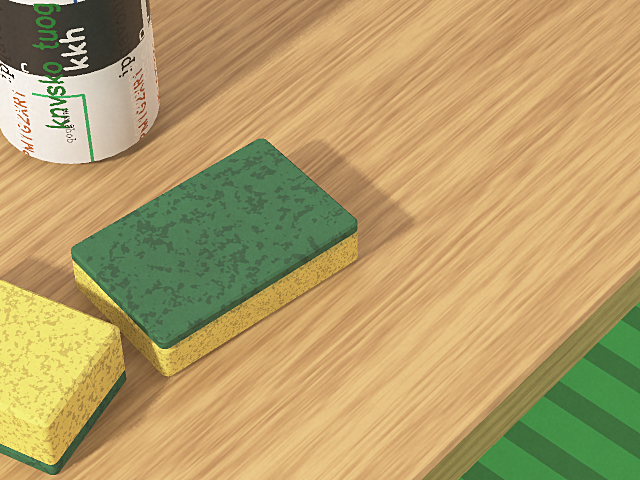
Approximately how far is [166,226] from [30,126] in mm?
86

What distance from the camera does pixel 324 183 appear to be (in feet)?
2.905

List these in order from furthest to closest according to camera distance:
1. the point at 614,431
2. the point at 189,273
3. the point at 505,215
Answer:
1. the point at 614,431
2. the point at 505,215
3. the point at 189,273

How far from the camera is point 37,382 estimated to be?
77.1cm

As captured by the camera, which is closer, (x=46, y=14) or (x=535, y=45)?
(x=46, y=14)

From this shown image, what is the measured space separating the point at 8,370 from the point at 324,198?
0.157 metres

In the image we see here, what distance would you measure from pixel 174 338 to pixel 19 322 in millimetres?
61

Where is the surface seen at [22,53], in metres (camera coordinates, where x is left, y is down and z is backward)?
(0.125, -0.078, -0.842)

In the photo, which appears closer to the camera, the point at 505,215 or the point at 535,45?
the point at 505,215

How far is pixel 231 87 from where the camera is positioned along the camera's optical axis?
92.7 cm

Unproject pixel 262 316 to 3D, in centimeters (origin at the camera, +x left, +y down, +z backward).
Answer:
(2.4, 3.2, -83.1)

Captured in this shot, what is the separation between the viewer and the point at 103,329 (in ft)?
2.584

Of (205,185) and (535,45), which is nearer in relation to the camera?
(205,185)

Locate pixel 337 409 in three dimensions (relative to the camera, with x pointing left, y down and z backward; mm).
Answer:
(-7, 68, -803)

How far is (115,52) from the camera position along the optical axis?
85.0 cm

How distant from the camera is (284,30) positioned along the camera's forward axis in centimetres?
95.3

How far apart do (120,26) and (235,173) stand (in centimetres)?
7.9

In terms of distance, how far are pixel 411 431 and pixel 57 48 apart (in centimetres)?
21.7

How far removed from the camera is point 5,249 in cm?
86.2

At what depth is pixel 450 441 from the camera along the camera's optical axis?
79.1 centimetres

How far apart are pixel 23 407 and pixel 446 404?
16.8 cm

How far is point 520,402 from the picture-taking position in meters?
0.823

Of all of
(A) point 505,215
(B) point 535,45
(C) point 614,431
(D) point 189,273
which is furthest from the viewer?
(C) point 614,431
